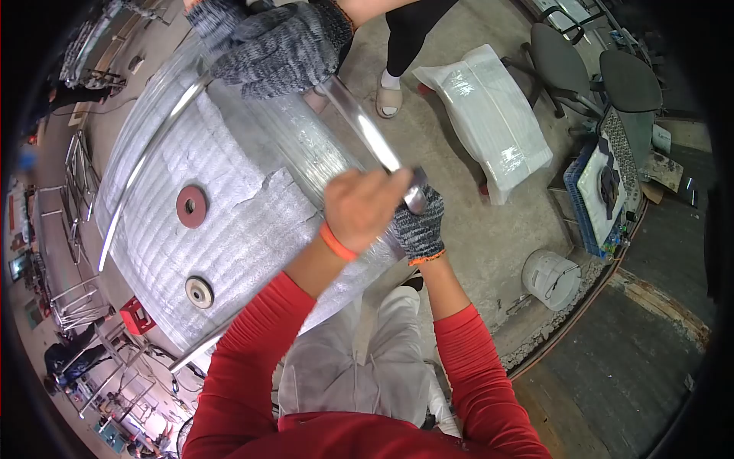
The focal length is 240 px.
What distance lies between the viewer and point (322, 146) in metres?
0.346

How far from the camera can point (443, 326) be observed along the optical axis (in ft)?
1.045

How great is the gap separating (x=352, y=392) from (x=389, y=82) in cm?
117.3

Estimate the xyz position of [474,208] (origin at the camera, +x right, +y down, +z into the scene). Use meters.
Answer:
(0.591, -0.183, 1.149)

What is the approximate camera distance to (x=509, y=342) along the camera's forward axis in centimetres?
124.4

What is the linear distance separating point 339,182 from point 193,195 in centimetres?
30.6

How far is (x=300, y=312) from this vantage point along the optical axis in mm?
291

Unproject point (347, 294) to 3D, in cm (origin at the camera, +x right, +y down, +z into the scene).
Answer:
(-2.9, 9.4, 42.1)

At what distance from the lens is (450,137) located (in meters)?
1.018

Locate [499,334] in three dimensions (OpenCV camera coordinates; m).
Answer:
(0.947, 0.639, 1.354)

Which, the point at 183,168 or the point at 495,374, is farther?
the point at 183,168

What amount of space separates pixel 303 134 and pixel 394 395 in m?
0.600

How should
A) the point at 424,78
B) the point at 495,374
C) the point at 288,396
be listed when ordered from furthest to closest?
the point at 424,78, the point at 288,396, the point at 495,374

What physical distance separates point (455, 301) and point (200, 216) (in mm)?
464

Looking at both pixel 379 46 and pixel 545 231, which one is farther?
pixel 545 231

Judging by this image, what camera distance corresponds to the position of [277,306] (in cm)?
26.8

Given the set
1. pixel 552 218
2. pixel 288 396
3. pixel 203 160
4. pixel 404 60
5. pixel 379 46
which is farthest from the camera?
pixel 552 218

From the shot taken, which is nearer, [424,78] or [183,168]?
[183,168]

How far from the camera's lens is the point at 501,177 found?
927 millimetres

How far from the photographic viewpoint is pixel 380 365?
587mm

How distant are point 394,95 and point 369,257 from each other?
0.906m

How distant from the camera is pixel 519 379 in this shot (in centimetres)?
113.0

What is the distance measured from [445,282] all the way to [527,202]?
4.005ft
